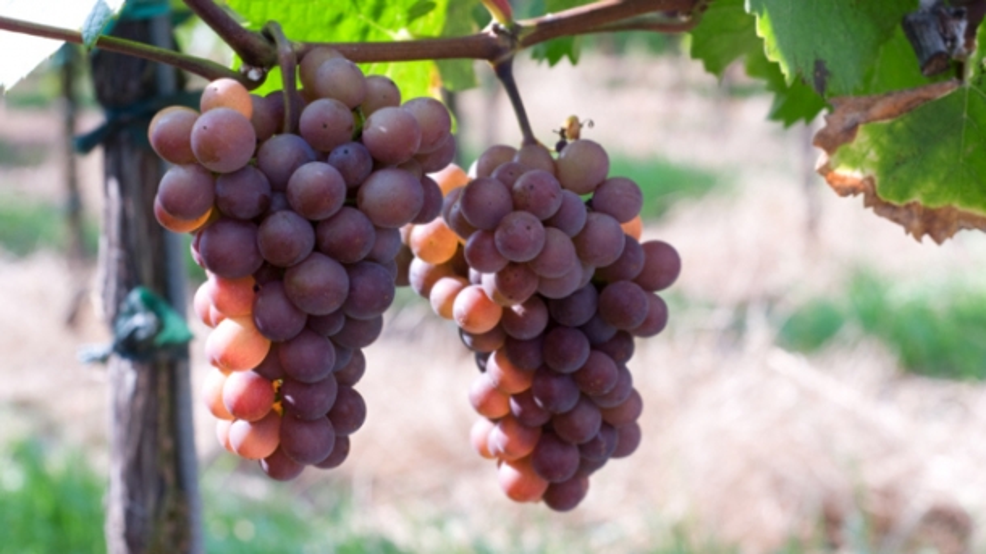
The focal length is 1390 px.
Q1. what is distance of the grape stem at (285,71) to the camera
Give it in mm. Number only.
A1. 389

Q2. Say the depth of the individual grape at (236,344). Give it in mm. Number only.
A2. 384

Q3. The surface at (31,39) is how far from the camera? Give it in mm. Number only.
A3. 395

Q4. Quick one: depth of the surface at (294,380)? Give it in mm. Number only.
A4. 391

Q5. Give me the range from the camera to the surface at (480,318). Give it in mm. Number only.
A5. 435

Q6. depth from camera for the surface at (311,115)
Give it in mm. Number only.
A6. 379

